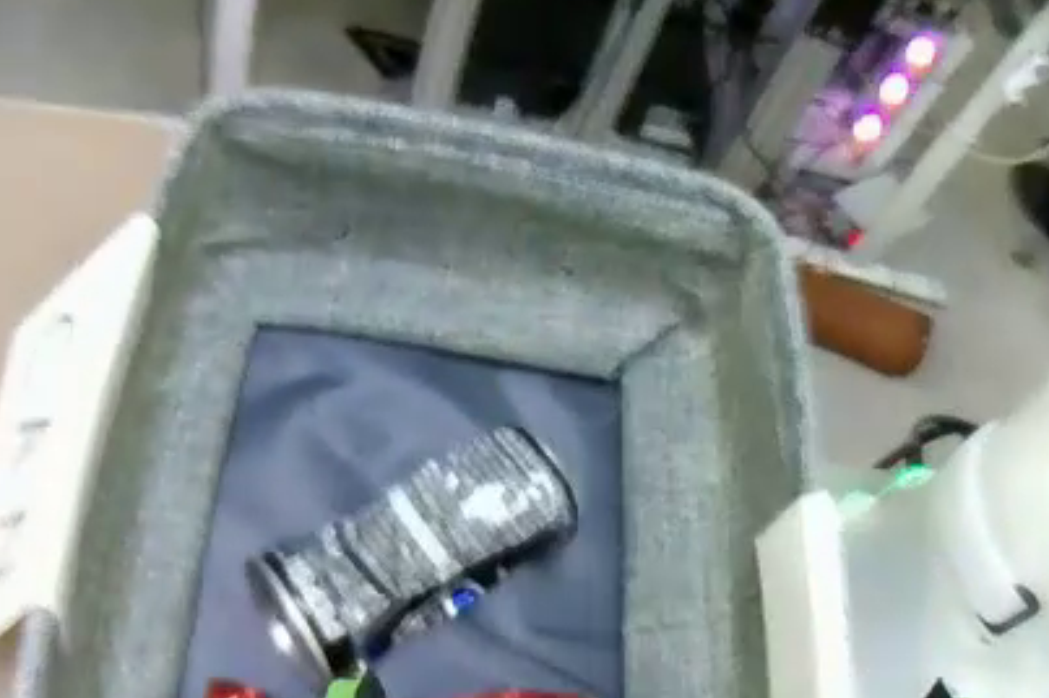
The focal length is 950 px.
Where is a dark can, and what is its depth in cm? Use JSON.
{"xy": [402, 566], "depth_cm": 32.3}
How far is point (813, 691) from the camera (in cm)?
26.7
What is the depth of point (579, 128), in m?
1.479
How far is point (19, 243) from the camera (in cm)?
36.2
